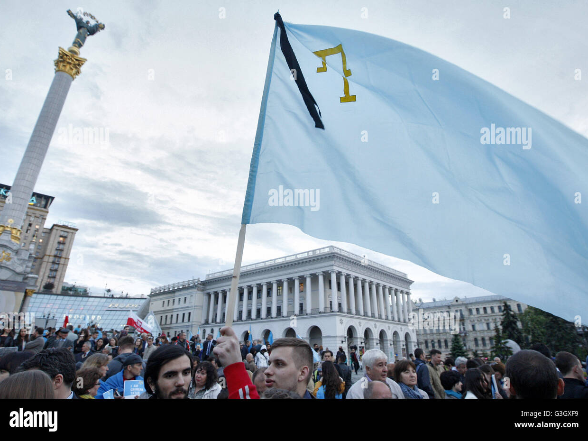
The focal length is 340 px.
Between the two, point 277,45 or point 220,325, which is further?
point 220,325

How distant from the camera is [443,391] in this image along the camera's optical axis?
6640mm

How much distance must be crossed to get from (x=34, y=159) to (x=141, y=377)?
105 feet

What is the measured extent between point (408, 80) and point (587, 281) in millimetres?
2738

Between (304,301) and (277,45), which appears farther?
(304,301)

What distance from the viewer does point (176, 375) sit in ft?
9.45

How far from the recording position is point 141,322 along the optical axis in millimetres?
19547

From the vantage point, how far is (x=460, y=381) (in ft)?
18.0

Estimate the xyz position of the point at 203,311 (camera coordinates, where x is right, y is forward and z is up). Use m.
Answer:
(-18.24, 68.62, -18.35)

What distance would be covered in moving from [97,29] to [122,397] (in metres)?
45.1

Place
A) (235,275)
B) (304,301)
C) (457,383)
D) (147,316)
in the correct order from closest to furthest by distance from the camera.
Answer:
1. (235,275)
2. (457,383)
3. (147,316)
4. (304,301)

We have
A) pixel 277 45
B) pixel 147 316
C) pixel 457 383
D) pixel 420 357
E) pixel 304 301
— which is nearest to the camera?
pixel 277 45

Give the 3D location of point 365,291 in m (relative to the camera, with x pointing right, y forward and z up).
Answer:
(12.02, 57.50, -11.94)

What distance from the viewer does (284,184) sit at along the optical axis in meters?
3.82

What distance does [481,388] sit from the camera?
436 cm

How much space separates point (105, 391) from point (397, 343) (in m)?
64.4

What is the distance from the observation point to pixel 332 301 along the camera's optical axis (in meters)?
50.9

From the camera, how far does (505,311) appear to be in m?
55.2

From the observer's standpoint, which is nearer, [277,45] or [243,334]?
[277,45]

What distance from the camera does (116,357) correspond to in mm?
5652

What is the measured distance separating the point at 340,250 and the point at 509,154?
50.4 m

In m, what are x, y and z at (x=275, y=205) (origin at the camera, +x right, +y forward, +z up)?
(-0.20, 3.68, 0.16)

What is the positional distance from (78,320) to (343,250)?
4445cm
